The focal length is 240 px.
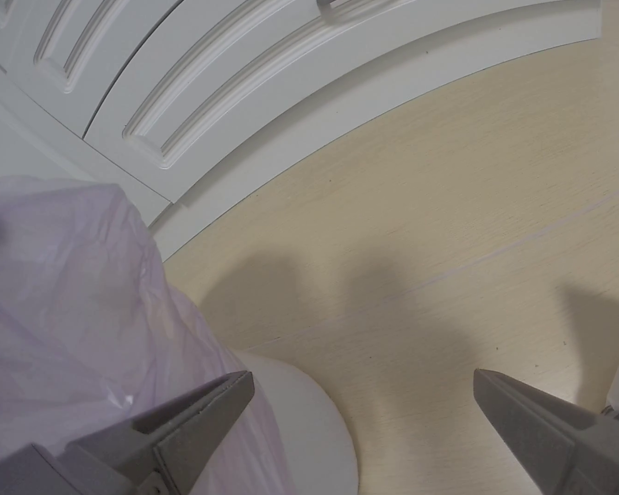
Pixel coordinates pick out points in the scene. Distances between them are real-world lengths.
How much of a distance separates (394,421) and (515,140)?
0.279 m

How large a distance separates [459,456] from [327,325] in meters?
0.150

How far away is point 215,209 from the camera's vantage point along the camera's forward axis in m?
0.430

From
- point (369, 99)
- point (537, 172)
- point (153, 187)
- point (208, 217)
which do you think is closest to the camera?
point (537, 172)

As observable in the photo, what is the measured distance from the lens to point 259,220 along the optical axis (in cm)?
35.9

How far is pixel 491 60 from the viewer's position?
223 millimetres

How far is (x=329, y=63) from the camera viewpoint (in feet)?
0.803

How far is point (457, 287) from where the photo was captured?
0.514 ft

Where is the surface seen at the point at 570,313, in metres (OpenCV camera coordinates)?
(0.171, 0.044, 0.097)

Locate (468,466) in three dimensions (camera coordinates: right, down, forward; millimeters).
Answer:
(96, 144, 97)

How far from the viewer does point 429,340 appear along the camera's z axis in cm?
15.4

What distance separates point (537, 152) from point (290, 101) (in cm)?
28.6

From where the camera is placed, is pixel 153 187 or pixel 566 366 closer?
pixel 566 366

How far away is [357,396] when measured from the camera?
168 mm

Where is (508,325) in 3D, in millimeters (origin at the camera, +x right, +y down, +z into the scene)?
(133, 54, 122)

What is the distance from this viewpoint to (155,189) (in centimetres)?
36.5

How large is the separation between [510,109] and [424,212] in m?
0.173

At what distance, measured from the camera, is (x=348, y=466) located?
0.445 feet

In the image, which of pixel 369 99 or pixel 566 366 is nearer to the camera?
pixel 566 366

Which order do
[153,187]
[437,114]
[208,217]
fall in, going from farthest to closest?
1. [208,217]
2. [153,187]
3. [437,114]

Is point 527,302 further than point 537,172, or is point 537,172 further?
point 537,172

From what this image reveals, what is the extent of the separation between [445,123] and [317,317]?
261 mm

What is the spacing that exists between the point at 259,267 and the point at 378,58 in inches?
11.87
